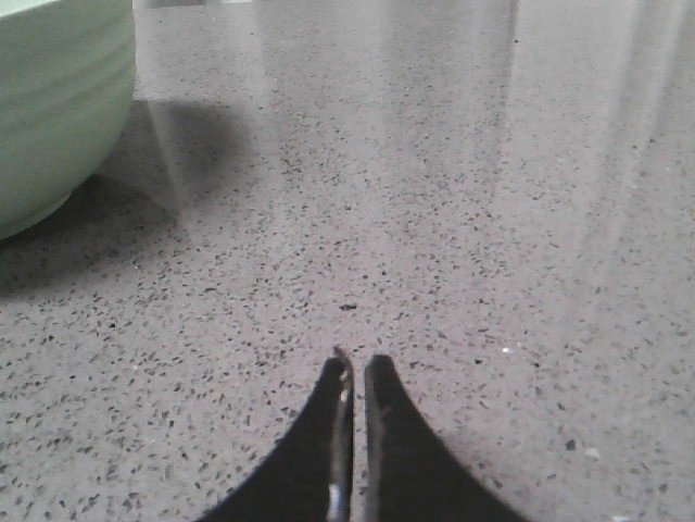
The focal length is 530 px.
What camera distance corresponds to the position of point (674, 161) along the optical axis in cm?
26.1

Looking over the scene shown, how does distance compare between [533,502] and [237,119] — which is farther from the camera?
[237,119]

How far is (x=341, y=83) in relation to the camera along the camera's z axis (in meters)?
0.376

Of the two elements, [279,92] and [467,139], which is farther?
[279,92]

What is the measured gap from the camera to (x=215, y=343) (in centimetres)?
18.3

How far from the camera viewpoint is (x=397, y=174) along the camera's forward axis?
0.880 feet

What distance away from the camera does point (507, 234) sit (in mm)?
223

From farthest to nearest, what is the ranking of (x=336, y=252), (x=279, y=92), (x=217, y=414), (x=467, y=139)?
(x=279, y=92) → (x=467, y=139) → (x=336, y=252) → (x=217, y=414)

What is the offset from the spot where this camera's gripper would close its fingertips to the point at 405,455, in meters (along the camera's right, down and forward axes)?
(0.007, -0.002, -0.041)

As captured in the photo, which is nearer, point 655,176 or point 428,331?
point 428,331

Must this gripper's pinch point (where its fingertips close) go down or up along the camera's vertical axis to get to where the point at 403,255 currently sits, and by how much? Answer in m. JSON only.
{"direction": "up", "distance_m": 0.030}

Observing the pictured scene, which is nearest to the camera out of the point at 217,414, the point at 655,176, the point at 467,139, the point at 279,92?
the point at 217,414

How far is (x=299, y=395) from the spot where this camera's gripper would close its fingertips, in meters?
0.051

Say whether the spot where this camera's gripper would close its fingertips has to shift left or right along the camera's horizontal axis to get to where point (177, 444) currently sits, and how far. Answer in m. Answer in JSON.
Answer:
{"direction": "left", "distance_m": 0.050}

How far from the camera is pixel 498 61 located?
0.390 m

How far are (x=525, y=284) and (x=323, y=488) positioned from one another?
5.76 inches

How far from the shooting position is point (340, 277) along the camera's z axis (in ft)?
0.678

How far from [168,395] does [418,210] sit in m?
0.131

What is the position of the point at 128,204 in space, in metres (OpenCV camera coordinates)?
(-0.108, -0.022, 0.260)

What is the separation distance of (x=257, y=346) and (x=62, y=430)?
0.062m

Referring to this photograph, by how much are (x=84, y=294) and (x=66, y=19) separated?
0.100m

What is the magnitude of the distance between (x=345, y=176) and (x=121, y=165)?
0.126m

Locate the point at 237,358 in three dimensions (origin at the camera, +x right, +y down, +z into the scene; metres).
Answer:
(-0.038, 0.036, 0.177)

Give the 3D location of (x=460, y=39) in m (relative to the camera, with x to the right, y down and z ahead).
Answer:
(0.089, -0.171, 0.436)

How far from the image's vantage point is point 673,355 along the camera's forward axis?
0.549ft

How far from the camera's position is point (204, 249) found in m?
0.226

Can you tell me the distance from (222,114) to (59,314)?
0.600ft
